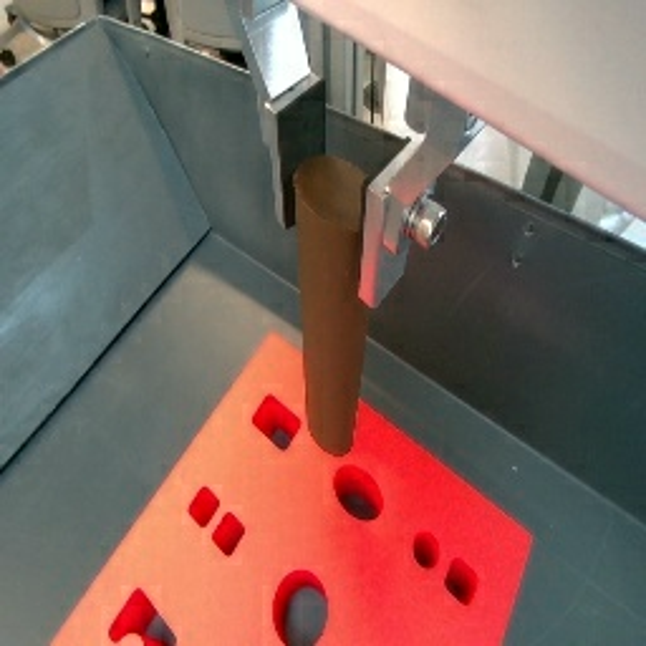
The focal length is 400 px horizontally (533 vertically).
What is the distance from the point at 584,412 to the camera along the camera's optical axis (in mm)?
295

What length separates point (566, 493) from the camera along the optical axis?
317mm

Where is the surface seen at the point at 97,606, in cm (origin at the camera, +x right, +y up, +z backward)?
(-14.4, -14.1, -25.8)

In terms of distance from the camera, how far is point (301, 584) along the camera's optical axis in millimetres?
288

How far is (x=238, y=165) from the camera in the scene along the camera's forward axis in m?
0.399

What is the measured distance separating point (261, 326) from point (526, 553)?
27.2 cm

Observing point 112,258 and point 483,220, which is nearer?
point 483,220

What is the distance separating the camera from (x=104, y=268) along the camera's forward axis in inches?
16.15

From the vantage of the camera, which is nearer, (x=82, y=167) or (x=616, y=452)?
(x=616, y=452)

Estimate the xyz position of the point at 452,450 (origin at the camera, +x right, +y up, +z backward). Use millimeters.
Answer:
(119, -83, -339)

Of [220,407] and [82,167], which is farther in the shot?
[82,167]

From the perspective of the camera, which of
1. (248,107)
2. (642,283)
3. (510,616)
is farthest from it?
(248,107)

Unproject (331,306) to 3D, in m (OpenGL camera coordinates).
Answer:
(0.006, 0.005, -0.155)

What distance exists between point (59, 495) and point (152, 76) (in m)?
0.328

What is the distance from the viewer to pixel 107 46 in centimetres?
43.1

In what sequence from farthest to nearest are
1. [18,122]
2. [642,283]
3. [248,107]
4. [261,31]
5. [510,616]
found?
[18,122] > [248,107] > [510,616] > [642,283] > [261,31]

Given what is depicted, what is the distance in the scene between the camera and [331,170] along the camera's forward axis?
14.3cm

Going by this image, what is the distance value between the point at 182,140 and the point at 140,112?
0.187ft

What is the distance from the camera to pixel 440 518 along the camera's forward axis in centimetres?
26.9

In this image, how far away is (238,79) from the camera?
352 mm

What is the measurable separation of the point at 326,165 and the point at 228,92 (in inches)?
10.49

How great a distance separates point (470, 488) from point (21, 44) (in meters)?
2.376

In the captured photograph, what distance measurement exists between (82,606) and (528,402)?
0.347 m
